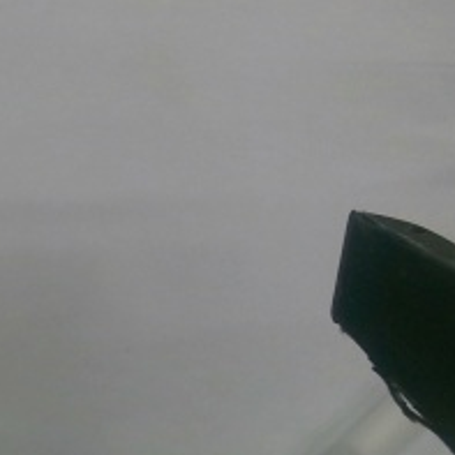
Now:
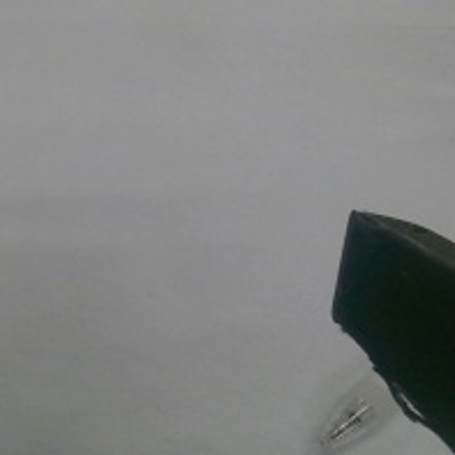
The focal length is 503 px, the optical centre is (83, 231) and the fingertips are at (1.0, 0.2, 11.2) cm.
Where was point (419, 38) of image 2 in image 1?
[402, 74]
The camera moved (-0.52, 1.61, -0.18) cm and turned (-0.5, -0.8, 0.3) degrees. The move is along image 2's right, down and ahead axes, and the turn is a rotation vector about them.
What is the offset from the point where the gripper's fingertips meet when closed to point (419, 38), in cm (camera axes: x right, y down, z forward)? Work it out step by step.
Same point in image 1: (402, 74)
Lens distortion: small
Corrected for the turn = (402, 74) rotated by (0.5, 0.8, -0.3) degrees = (412, 66)
Parallax in y = 66 - 38 = 28 px
Pixels from centre = 66 - 231 = -165 px
Depth = (focal length * move down - pixels from centre * move ahead) / parallax = (503 * 1.61 - (-165) * (-0.18)) / 28 = (809.83 - 29.7) / 28 = 780.13 / 28 = 27.9 cm
Right of the camera ~ 18.8 cm
Down from the camera ~ -10.9 cm
From the fingertips = (right, down, depth) - fingertips = (18.8, -10.9, 27.9) - (1.0, 0.2, 11.2) = (17.8, -11.1, 16.7) cm
Between the fingers? no
